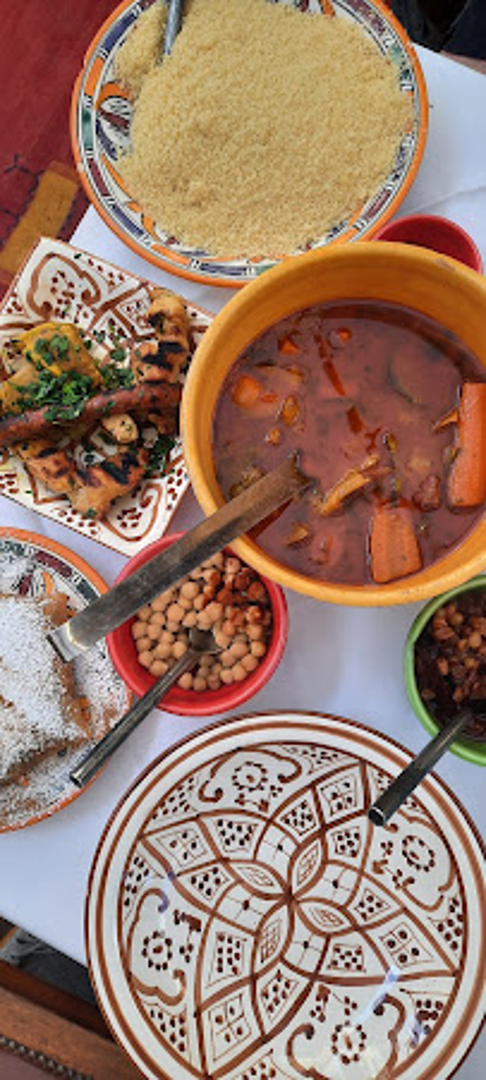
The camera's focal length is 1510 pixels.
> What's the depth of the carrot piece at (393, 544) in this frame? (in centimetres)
It's roughly 89.9 centimeters from the lens.
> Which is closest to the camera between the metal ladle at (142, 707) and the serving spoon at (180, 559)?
The serving spoon is the nearer one.
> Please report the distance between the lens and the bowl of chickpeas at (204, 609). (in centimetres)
Maybe 106.3 centimeters.
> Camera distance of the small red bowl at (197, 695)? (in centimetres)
Estimated at 105.9 centimeters.
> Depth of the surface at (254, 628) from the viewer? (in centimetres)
Somewhere near 105.3 centimeters.
